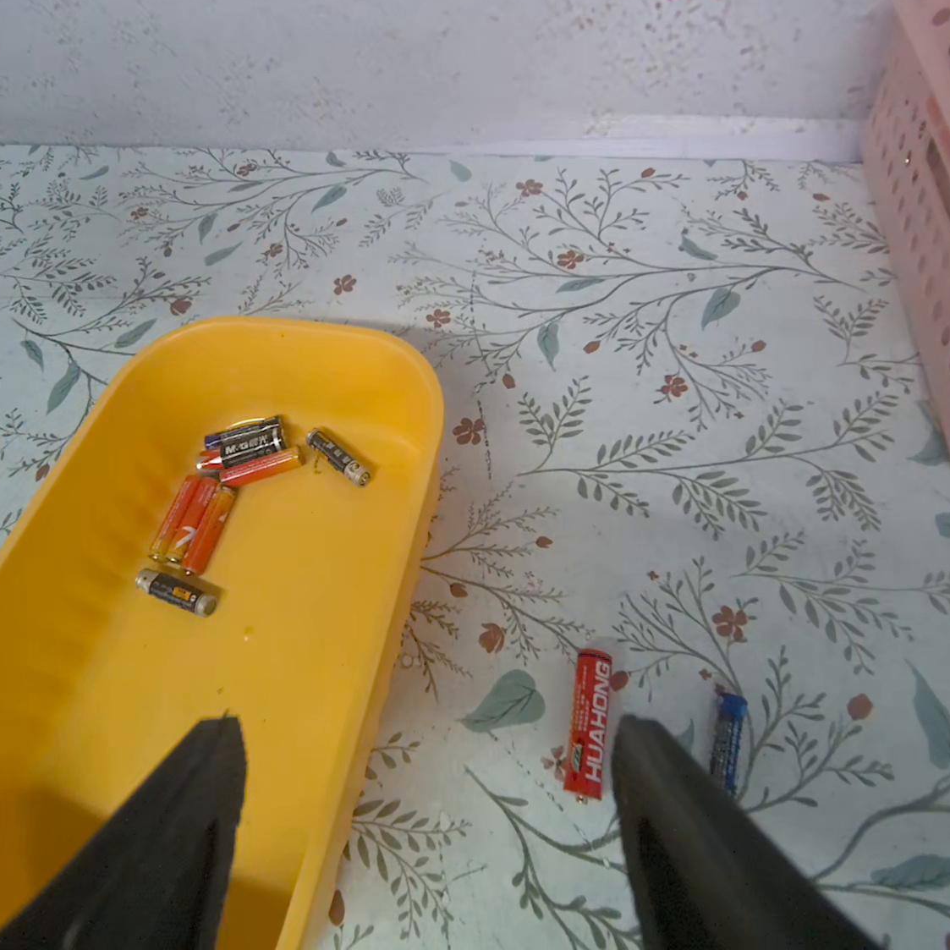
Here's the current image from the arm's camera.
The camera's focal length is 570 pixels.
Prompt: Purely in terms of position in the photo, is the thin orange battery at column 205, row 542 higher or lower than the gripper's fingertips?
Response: higher

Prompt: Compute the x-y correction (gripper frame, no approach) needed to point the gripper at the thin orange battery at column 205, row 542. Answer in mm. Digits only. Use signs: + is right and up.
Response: [-112, -84]

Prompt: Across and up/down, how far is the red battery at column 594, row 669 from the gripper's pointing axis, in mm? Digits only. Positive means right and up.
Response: [64, -87]

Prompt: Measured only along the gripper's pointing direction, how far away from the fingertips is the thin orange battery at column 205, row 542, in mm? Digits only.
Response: 167

